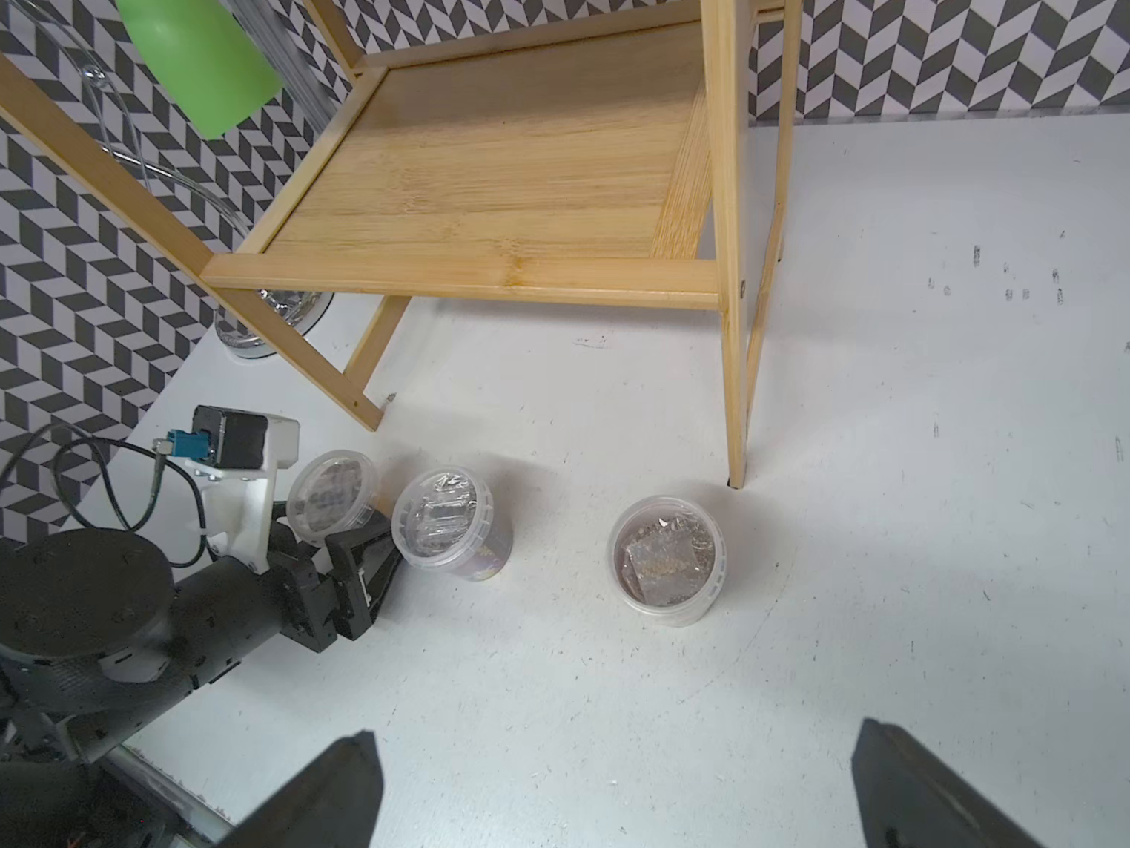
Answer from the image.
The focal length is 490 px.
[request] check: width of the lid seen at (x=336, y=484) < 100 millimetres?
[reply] yes
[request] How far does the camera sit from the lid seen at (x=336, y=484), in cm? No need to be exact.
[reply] roughly 36 centimetres
